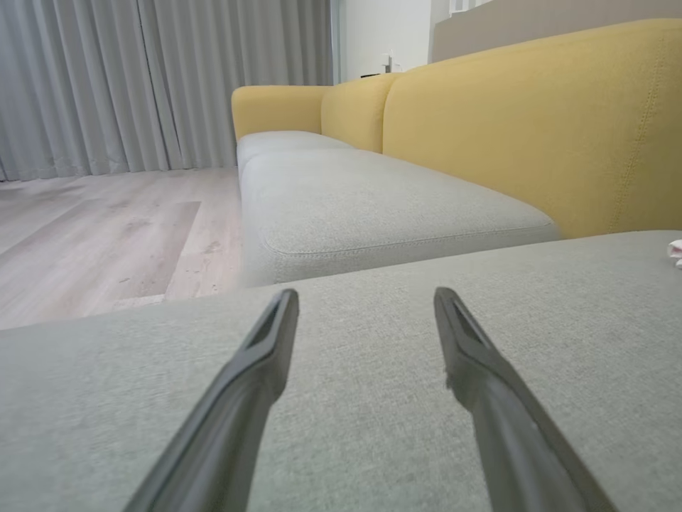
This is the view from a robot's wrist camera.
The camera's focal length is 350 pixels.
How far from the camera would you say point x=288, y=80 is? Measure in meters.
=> 3.276 m
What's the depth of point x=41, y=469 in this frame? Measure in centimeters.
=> 14.6 cm
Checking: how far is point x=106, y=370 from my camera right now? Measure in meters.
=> 0.208 m
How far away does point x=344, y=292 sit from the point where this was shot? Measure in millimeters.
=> 287 mm
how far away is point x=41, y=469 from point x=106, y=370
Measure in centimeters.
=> 6.8 cm
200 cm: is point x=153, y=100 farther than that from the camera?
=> Yes
